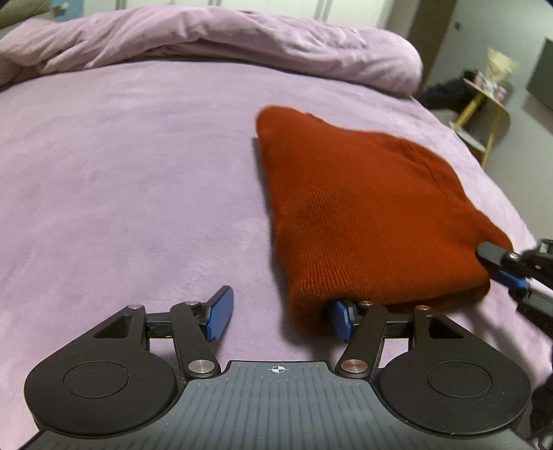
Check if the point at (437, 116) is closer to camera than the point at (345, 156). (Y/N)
N
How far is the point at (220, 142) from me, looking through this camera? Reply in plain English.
About 29.2 cm from the camera.
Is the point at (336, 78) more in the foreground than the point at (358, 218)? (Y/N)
N
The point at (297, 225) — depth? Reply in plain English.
The depth is 15.0 cm.
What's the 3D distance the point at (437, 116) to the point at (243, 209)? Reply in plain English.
229.4 cm
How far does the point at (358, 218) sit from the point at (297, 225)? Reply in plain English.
Approximately 3.6 cm.
